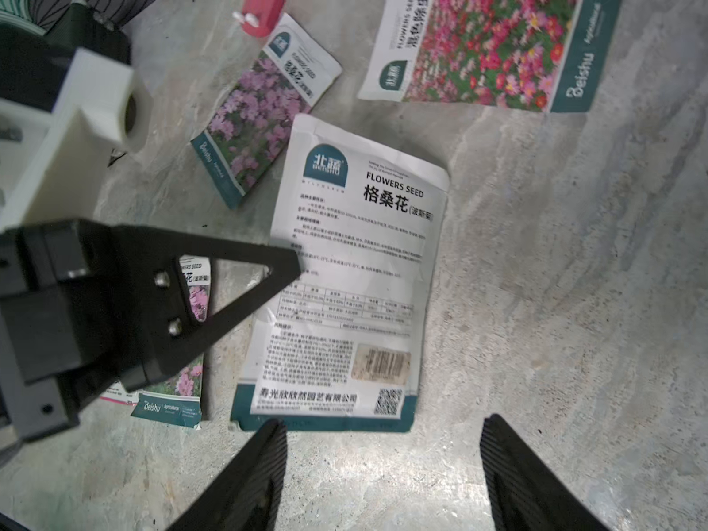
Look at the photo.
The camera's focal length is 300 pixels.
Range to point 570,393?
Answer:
The camera sees point 570,393 at a depth of 16 cm.
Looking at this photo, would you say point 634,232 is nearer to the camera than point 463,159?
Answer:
yes
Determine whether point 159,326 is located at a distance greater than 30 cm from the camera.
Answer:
no
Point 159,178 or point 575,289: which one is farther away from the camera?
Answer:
For point 159,178 versus point 575,289, the deeper object is point 159,178.
